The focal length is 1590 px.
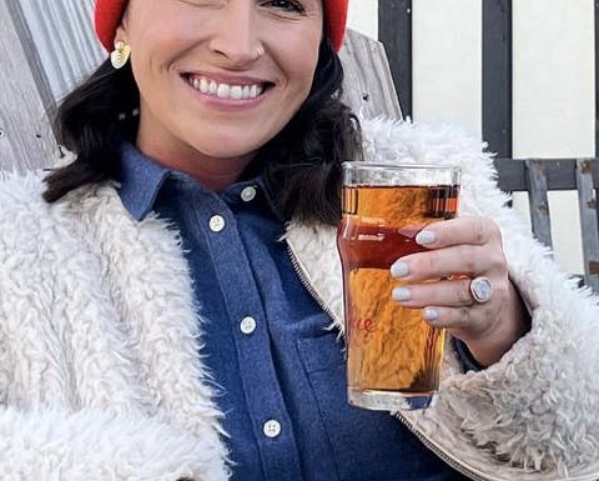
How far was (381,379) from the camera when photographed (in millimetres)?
1498

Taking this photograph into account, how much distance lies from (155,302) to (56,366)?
0.49ft

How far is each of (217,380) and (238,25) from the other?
1.38ft

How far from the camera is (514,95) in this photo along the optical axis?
19.0 feet

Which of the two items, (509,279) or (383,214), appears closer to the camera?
(383,214)

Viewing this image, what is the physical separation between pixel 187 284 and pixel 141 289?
0.06 m

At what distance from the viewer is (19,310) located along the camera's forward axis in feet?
6.06

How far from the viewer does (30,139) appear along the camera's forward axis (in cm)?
255

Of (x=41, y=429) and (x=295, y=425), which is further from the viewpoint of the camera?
(x=295, y=425)

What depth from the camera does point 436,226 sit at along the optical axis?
146 cm

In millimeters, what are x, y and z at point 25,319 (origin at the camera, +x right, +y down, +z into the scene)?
(-319, 92, 1842)

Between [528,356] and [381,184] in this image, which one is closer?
[381,184]

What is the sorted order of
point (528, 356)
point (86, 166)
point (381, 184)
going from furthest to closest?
point (86, 166) > point (528, 356) > point (381, 184)

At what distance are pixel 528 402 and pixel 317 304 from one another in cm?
31

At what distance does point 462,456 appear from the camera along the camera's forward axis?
5.98 ft

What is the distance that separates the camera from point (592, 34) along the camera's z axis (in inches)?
222

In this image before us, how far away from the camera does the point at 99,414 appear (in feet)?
5.18

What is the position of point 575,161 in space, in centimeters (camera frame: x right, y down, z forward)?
(82, -23, 473)

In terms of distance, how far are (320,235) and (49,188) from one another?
35cm

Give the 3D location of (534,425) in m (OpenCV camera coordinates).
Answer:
(0.26, 0.21, 1.79)

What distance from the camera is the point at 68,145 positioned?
2.12m

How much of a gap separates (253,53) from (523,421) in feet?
1.72

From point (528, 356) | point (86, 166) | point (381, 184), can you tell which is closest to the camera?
point (381, 184)
